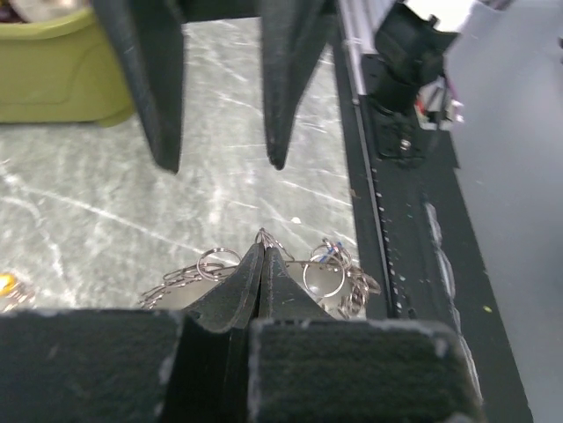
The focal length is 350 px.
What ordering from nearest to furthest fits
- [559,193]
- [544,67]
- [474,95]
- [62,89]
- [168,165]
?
1. [168,165]
2. [62,89]
3. [559,193]
4. [474,95]
5. [544,67]

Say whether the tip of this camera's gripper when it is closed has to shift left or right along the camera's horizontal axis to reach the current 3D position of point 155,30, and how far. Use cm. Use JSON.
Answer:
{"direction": "left", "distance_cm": 4.1}

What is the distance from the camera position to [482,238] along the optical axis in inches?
16.89

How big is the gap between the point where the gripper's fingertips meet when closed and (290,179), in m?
0.312

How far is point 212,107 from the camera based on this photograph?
1.639 feet

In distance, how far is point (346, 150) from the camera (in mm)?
485

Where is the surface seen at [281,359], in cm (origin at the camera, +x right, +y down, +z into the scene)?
(0.0, 1.3, 3.1)

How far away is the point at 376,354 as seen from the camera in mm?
31

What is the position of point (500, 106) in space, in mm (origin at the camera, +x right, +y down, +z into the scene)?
(344, -168, 532)

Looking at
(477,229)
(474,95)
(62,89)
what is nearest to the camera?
(62,89)

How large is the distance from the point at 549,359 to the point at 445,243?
0.521 feet

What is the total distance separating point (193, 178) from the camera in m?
0.447

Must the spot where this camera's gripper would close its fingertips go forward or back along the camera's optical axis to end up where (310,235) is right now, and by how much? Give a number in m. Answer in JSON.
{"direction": "forward", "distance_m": 0.272}

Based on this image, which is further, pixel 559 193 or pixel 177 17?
pixel 559 193

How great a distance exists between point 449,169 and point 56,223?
0.510 meters

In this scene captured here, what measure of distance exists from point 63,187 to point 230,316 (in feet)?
1.456

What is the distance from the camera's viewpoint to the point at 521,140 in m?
0.503

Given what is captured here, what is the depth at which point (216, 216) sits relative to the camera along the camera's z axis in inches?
16.74

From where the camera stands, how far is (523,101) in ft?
1.766

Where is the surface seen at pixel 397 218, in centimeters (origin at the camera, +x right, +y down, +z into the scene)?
(14.8, 0.6, 43.7)

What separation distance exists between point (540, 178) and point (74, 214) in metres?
0.619

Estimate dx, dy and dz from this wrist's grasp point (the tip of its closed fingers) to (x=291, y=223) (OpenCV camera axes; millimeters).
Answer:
(20, -6, 278)

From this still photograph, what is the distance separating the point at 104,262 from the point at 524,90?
0.668 m

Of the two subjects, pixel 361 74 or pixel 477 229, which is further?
pixel 361 74

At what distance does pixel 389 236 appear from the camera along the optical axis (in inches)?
16.76

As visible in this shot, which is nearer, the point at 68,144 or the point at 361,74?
the point at 68,144
